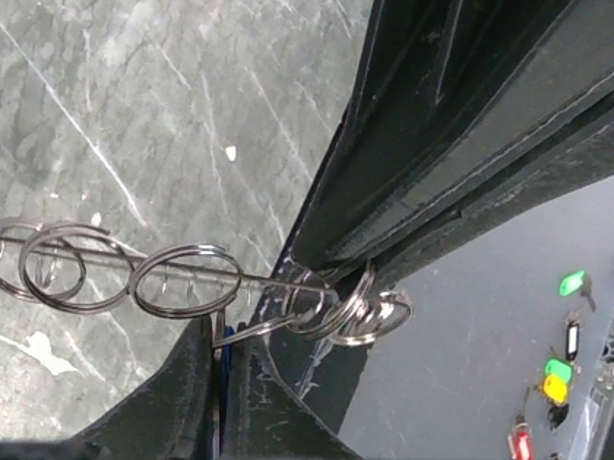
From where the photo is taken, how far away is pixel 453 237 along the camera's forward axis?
114 mm

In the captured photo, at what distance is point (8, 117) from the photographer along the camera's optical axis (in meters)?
0.334

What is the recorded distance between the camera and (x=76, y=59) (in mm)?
358

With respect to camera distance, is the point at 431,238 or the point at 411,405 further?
the point at 411,405

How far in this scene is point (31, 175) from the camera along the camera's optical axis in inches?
13.46

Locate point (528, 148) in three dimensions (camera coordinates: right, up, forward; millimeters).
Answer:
(34, 13, 101)

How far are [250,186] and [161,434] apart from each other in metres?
0.367

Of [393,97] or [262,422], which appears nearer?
[262,422]

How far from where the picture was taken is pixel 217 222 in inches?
16.69

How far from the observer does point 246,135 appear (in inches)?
17.26

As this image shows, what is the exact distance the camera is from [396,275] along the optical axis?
4.76 inches

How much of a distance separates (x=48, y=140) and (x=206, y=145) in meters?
0.106

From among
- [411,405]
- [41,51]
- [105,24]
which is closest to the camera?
[41,51]

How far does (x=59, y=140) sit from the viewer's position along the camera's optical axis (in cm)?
35.2

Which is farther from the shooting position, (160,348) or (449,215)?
(160,348)

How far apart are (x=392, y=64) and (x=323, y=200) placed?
29 mm

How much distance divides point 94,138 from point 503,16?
307mm

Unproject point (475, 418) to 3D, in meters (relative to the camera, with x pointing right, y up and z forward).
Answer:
(0.165, -0.185, 0.625)

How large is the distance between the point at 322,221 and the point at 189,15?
0.326 metres

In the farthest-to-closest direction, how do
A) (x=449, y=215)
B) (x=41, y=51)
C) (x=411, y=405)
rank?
(x=411, y=405)
(x=41, y=51)
(x=449, y=215)

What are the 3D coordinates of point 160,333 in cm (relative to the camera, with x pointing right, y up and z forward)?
(-9.5, -6.7, 39.8)

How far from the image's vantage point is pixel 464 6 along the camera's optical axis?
0.346 ft

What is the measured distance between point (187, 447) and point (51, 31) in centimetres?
33.2
